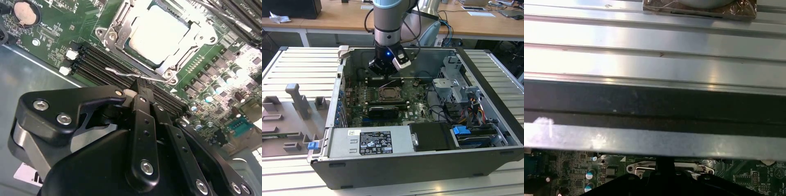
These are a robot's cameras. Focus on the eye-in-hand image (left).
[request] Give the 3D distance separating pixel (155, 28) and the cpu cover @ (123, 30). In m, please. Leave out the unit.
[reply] 0.030
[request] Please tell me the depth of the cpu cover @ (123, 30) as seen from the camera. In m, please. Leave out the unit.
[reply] 0.150
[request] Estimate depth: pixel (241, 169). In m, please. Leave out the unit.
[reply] 0.173
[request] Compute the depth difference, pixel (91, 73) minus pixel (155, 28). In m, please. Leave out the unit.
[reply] 0.036
